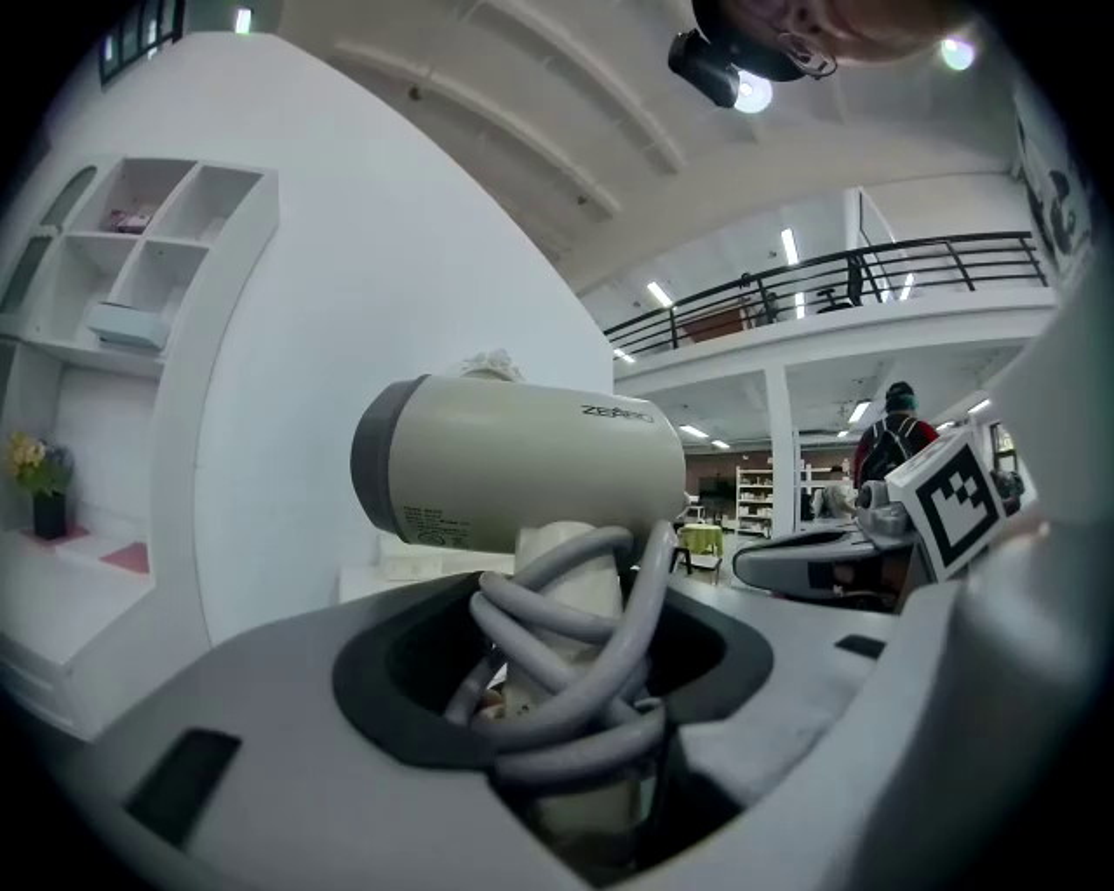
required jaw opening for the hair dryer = 6.0 cm
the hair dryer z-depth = 9.5 cm
